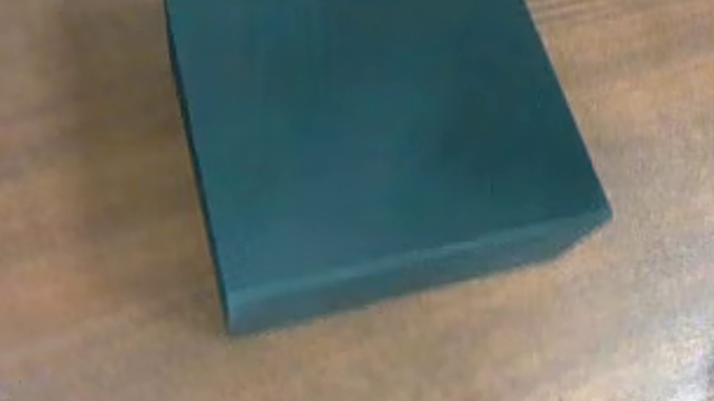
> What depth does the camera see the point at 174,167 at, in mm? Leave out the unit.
456
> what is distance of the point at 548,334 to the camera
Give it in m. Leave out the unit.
0.458
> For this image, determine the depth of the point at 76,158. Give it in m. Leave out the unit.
0.448
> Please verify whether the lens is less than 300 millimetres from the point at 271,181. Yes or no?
no
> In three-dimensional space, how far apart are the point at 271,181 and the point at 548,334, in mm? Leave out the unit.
198
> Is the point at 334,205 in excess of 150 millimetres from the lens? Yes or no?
yes
